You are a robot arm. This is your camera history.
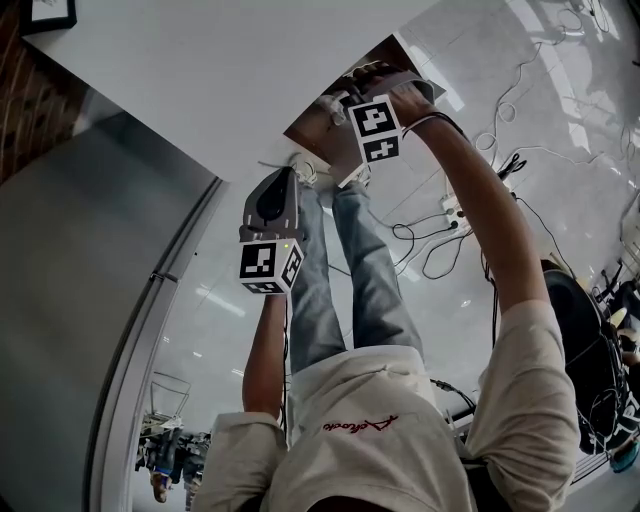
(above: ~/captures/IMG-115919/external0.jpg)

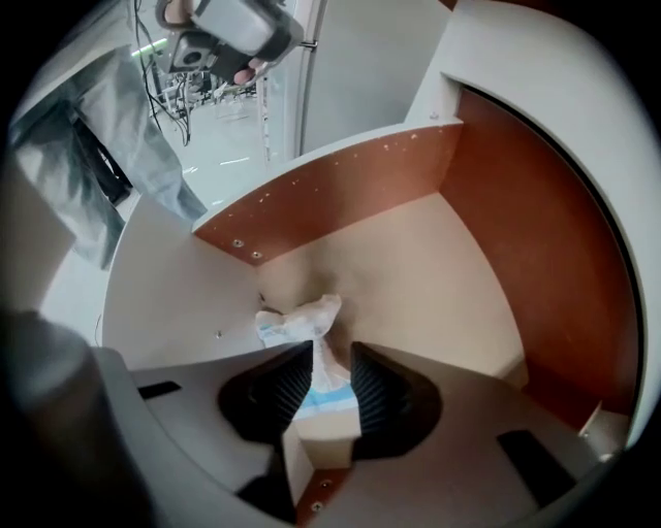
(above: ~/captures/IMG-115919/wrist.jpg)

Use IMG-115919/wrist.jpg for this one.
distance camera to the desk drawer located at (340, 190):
0.140 m.
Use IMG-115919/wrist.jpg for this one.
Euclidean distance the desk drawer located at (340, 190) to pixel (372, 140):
0.053 m.
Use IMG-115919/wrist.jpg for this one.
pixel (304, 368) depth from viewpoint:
0.096 m.
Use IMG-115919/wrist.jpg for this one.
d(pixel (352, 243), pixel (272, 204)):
0.101 m.
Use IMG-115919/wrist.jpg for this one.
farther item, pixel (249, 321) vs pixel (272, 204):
Pixel (249, 321).
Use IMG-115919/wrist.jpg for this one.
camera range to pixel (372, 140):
0.102 m.
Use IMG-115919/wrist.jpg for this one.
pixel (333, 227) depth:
0.188 m.
